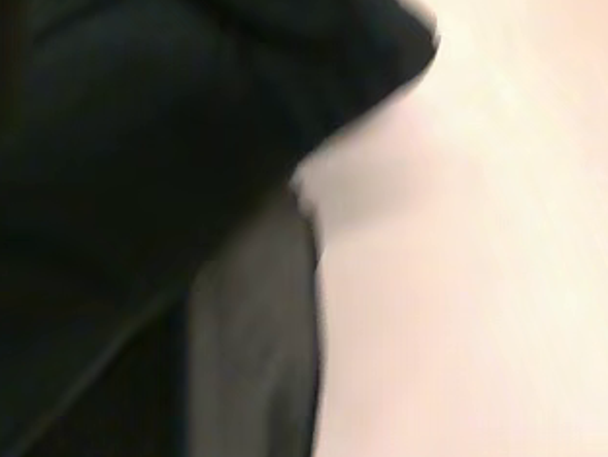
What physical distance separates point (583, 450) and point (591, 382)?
0.040 m

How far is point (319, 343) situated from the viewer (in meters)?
0.315

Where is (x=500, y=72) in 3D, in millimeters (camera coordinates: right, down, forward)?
(122, -96, 462)

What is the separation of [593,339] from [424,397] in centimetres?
14.5

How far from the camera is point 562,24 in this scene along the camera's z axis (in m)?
0.531

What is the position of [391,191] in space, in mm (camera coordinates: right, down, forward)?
(43, -18, 374)

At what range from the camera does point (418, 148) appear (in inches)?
15.53

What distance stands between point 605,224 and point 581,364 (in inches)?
4.23

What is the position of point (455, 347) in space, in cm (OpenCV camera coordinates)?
(7.2, 5.5, 37.0)

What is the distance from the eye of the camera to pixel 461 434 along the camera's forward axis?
0.355 meters

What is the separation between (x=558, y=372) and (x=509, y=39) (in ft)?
0.687

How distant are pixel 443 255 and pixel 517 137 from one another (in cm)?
11.3

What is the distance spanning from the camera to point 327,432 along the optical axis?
0.311m

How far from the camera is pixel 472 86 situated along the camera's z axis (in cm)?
43.9

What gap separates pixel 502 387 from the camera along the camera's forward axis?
38.0cm

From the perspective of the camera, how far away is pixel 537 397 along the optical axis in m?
0.393

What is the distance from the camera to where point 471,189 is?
0.412 m

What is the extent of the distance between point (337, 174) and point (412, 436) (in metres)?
0.119
